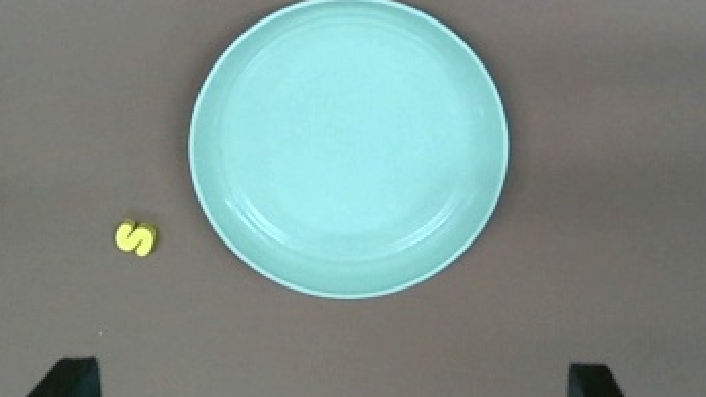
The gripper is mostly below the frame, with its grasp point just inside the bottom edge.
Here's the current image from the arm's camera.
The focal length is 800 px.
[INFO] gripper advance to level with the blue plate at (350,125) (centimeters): 34.9
